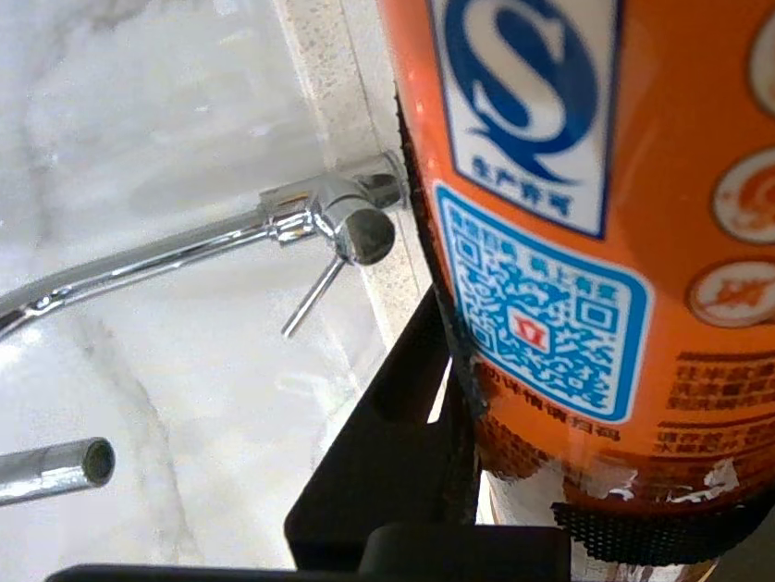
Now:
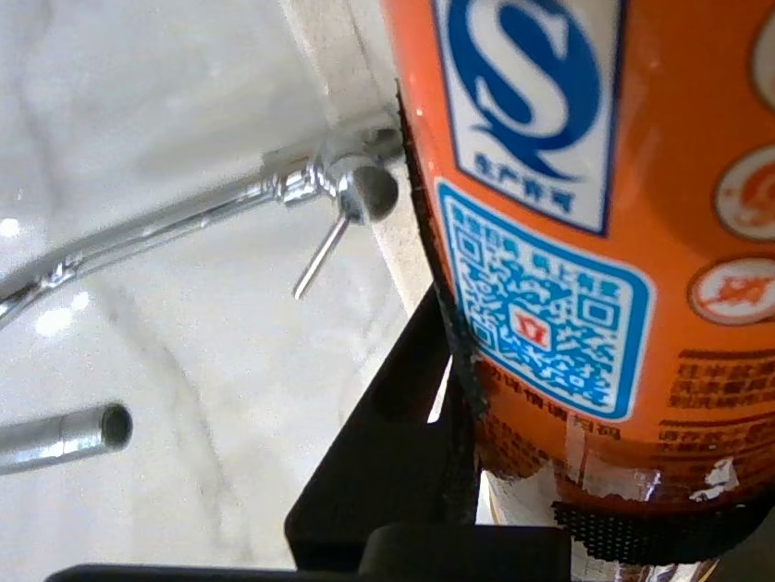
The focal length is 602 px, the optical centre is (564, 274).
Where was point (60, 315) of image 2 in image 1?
[34, 346]
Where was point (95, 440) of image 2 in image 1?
[77, 475]
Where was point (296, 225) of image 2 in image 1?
[288, 266]
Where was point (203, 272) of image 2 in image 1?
[187, 308]
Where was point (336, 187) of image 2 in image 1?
[332, 228]
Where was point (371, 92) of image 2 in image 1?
[370, 138]
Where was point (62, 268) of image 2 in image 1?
[49, 297]
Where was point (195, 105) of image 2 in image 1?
[195, 142]
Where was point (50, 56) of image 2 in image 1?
[56, 88]
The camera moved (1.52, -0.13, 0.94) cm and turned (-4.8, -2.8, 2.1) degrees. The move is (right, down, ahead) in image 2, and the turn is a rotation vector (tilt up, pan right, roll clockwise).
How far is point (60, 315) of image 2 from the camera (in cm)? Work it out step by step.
Same point in image 1: (34, 346)
Lens distortion: too large to triangulate
Estimated depth ≈ 45.9 cm
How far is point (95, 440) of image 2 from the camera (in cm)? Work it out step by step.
Same point in image 1: (77, 475)
Lens distortion: too large to triangulate
Estimated depth ≈ 29.1 cm
